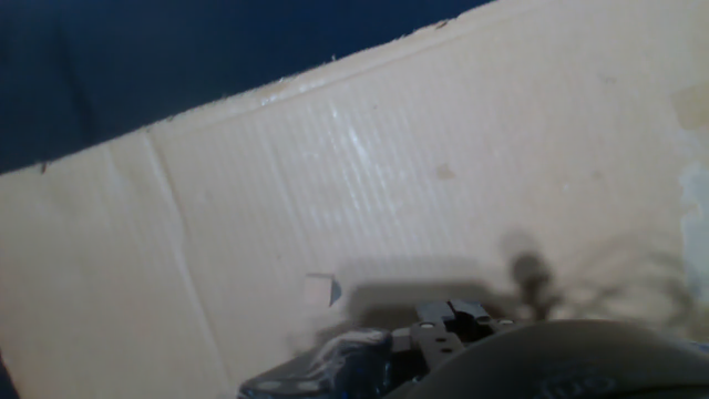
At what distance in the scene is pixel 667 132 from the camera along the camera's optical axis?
0.369 m

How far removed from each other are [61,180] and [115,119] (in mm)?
58

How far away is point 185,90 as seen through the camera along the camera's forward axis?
36.4cm

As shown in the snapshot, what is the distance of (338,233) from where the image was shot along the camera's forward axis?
0.364 meters

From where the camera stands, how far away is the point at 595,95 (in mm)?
369

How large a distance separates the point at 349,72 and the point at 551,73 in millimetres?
148

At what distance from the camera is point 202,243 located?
362 millimetres

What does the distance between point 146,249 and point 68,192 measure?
0.069 metres

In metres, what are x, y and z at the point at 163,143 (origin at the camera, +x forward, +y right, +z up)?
(0.362, -0.143, 0.043)

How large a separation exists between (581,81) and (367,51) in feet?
0.519

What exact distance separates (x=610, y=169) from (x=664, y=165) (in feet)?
0.128

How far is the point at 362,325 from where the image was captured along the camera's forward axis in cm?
36.4

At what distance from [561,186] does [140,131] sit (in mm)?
308

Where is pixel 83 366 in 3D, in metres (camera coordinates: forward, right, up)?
(0.359, -0.198, -0.117)

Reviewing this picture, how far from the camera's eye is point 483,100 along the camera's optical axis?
36.8cm

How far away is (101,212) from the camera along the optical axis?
0.360 metres

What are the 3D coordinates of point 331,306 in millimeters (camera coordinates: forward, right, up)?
(364, -22, -75)

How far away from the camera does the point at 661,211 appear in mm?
368
